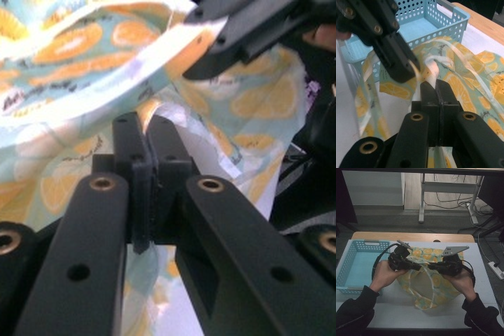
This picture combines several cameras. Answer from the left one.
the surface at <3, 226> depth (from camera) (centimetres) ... 5.7
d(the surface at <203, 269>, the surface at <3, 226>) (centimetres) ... 4.8
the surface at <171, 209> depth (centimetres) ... 8.4
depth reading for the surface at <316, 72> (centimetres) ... 87.7
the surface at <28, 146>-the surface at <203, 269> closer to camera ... surface at <203, 269>
